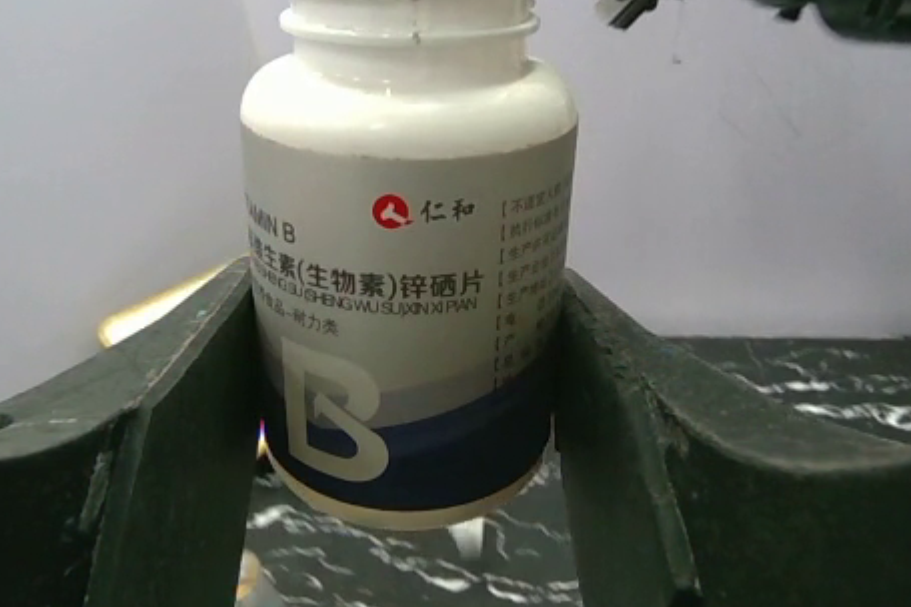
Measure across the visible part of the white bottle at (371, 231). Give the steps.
Physical span ≈ 4.6 cm
Endpoints: (251, 231), (565, 231)
Span in the image = 565 − 251 = 314 px
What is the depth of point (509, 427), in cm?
11.8
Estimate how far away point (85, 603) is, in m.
0.07
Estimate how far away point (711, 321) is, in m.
0.79
